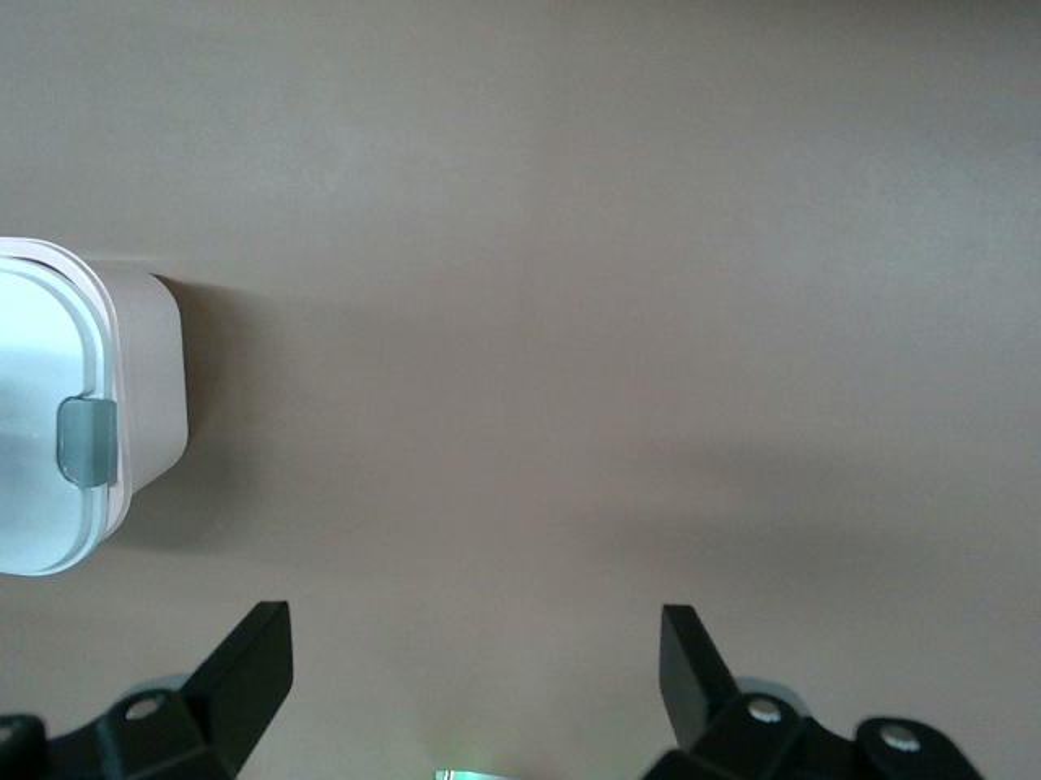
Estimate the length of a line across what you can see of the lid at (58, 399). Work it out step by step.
Actual size ≈ 22.5 cm
Opposite edges: (58, 273), (58, 569)
Size in pixels = 569 - 273 = 296 px
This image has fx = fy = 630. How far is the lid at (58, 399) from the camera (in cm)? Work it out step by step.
Distance from the camera = focal length × actual size / size in pixels = 630 × 22.5 / 296 = 47.9 cm
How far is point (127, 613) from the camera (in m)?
0.653
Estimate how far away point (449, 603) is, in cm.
63.8
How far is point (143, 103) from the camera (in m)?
0.553
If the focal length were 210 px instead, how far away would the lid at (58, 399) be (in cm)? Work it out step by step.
Distance from the camera = focal length × actual size / size in pixels = 210 × 22.5 / 296 = 16.0 cm
